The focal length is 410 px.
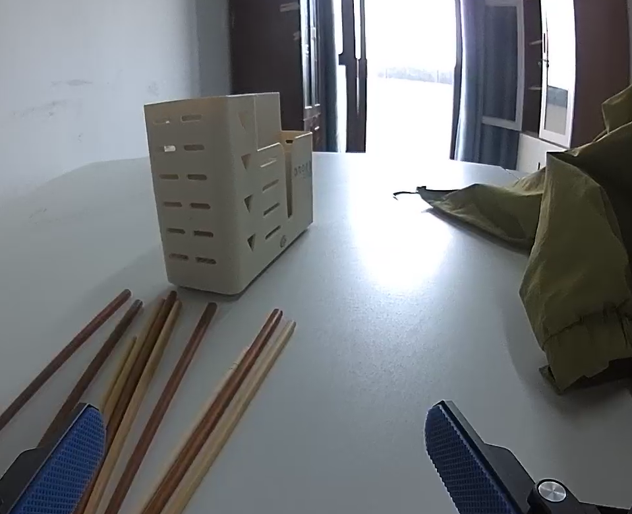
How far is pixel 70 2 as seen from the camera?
3.003ft

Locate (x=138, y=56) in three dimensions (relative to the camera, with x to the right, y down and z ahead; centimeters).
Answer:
(-66.8, -81.0, 134.4)

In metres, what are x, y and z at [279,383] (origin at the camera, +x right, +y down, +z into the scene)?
(-0.022, 0.078, 0.244)

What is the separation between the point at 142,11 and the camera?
4.300ft

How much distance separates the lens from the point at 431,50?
3014 millimetres

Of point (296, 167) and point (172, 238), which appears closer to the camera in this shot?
point (172, 238)

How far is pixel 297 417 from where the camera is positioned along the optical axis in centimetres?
21.8

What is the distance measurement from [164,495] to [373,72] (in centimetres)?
356.0

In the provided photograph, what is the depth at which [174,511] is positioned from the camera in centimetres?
15.2

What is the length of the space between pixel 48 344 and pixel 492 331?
35.6 cm

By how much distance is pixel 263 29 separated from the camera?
2138 mm

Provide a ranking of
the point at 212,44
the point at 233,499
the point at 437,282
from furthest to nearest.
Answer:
1. the point at 212,44
2. the point at 437,282
3. the point at 233,499

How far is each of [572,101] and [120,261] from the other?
7.839 feet

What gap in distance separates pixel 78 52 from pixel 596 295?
4.569 feet

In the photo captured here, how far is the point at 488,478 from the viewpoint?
0.235ft

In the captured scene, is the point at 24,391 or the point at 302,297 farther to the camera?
the point at 302,297

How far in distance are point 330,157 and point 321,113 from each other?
2120mm

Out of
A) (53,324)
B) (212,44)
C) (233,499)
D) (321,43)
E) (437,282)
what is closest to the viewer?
(233,499)

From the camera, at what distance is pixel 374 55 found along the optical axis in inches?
124.32

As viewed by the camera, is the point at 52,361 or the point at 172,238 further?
the point at 172,238

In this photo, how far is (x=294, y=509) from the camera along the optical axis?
160 mm

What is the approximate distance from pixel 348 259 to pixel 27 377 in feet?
1.038

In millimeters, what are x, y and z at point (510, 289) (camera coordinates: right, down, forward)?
(191, 28, 364)
